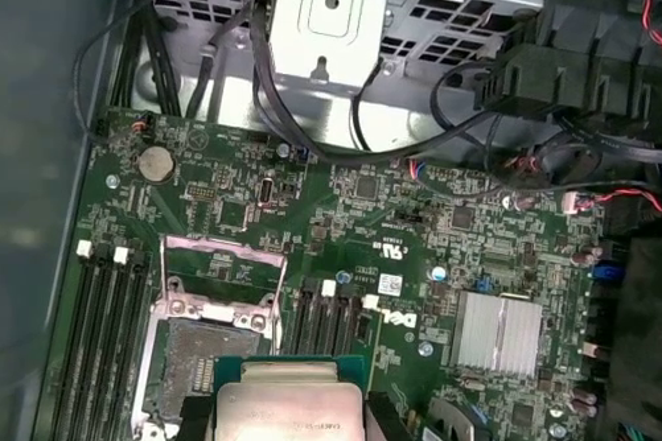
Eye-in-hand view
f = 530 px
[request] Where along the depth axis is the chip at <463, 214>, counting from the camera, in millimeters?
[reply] The depth is 306mm.
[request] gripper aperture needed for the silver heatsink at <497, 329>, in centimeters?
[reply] Looks like 4.7cm.
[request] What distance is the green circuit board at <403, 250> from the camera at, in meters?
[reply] About 0.304m from the camera.
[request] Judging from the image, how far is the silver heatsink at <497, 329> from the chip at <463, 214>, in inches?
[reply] The distance is about 2.6in.
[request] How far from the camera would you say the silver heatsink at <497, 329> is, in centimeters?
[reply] Close to 29.2cm.
